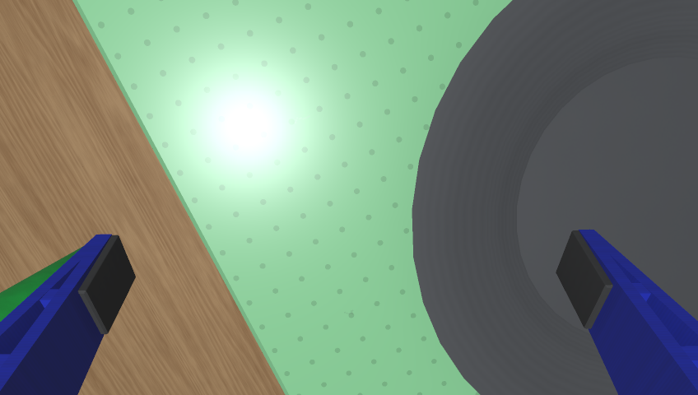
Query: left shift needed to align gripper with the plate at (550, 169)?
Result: No.
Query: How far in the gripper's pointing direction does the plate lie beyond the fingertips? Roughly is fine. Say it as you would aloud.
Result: Six centimetres.
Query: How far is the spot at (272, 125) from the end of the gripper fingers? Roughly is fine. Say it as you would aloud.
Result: Seven centimetres.
